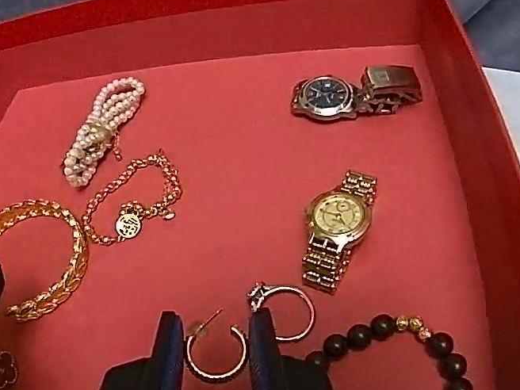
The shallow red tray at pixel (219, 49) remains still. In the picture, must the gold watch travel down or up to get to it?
up
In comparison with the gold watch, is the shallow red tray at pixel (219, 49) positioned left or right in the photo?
left
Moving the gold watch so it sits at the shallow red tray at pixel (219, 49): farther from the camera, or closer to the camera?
farther
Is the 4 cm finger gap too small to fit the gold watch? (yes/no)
no
